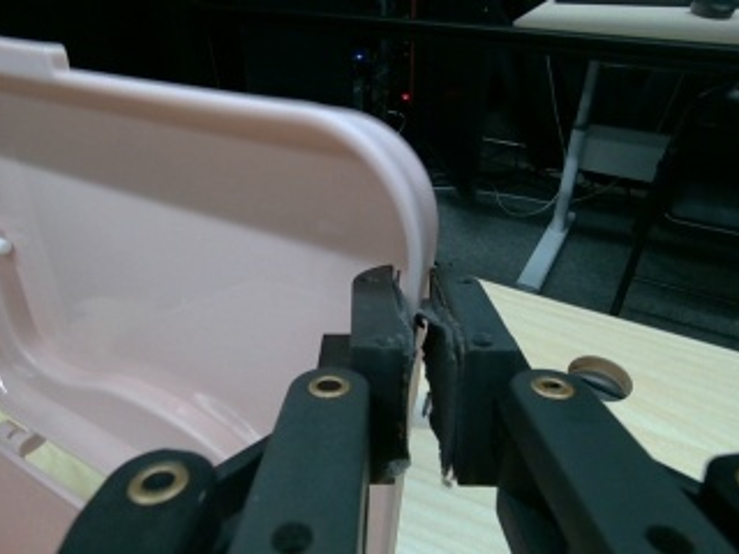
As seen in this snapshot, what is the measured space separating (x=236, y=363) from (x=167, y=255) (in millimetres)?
46

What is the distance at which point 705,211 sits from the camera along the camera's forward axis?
104.2 centimetres

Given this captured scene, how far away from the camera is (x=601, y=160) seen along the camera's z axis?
1.525 m

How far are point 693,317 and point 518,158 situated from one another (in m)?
0.963

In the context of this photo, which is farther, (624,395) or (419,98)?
(419,98)

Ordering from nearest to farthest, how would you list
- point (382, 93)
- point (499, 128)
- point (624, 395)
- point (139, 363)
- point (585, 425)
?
point (585, 425) → point (139, 363) → point (624, 395) → point (382, 93) → point (499, 128)

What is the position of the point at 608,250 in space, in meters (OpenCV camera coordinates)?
(0.792, -0.089, 1.660)

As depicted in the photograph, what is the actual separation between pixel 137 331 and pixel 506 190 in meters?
1.953

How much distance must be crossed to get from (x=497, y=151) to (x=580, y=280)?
32.44 inches

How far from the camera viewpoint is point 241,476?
6.3cm

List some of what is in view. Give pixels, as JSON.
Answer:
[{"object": "small round disc", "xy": [599, 375]}]

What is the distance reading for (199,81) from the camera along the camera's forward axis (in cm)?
136.5

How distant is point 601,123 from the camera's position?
4.955ft

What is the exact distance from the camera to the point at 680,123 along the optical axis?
958 millimetres

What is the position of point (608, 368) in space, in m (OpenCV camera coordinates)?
(0.203, 0.077, 0.424)

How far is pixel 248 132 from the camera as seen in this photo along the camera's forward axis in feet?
0.400

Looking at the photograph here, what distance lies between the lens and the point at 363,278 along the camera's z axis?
100 millimetres
